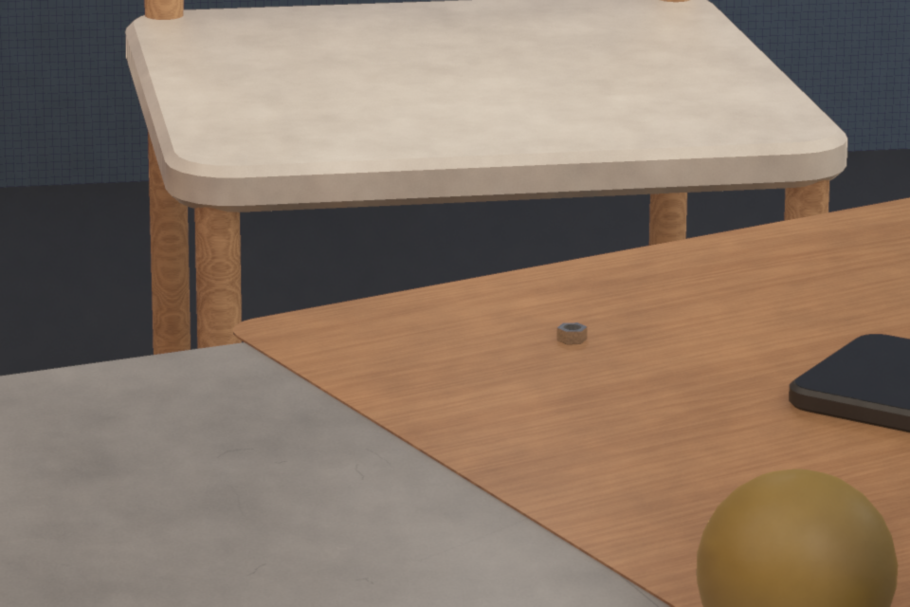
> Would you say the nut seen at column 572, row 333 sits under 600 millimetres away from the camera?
no
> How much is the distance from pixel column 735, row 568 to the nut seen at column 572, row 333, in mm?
294 millimetres
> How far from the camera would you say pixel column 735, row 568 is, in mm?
922 millimetres
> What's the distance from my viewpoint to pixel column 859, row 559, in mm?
919 millimetres
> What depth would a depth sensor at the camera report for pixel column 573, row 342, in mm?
1208 millimetres
